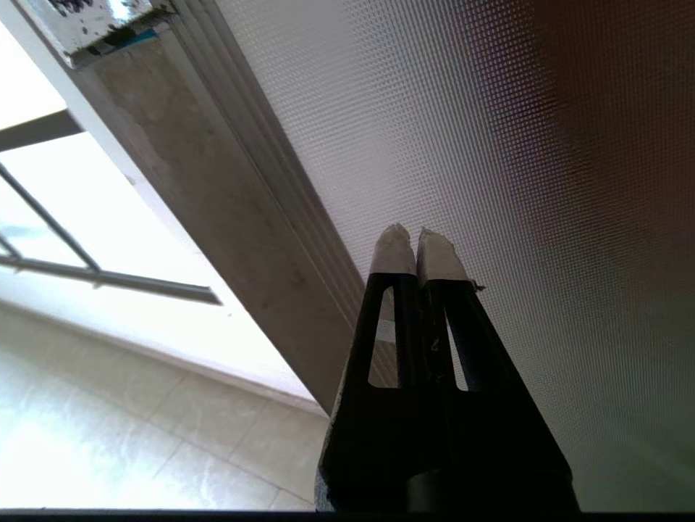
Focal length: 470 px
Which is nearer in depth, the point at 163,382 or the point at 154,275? The point at 154,275 is nearer the lens.
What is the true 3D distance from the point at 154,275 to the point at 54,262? My estimate is 2.4 ft.
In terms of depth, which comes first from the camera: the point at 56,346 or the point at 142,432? That's the point at 142,432.
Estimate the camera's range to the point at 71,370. Looks like 8.8 ft.
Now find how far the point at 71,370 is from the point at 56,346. Approximately 1.0 ft.
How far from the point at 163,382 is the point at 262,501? ~3.1 ft
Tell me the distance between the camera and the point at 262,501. 5.3 ft or so.
